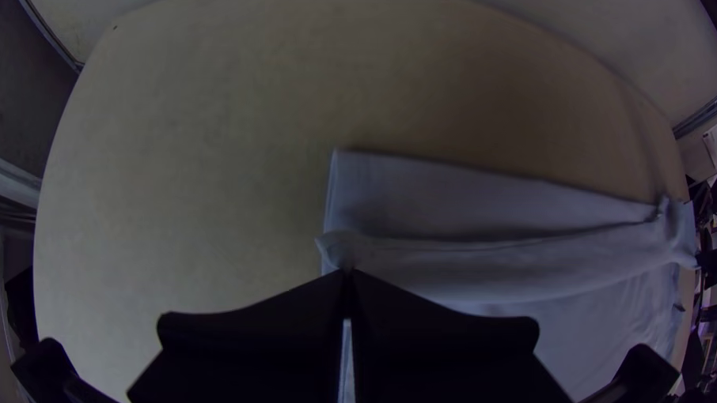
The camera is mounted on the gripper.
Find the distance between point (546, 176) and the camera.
Point (546, 176) sits about 19 centimeters away.
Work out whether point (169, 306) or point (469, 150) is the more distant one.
Point (469, 150) is more distant.
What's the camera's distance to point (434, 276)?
15 centimeters or so.
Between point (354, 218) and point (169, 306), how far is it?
Around 13 centimeters.
